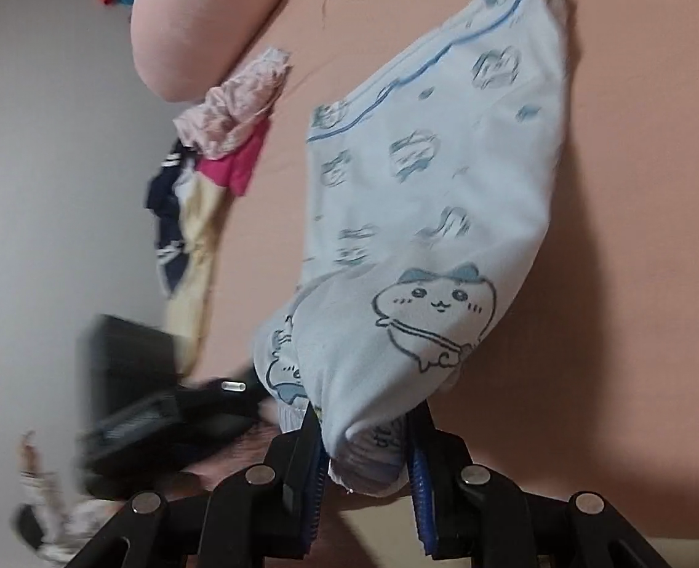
the spot at <517, 409> depth estimate - 155 mm
Euclidean the spot at <243, 101>–the spot at <251, 502> - 586 mm
the spot at <157, 17> camera depth - 708 mm
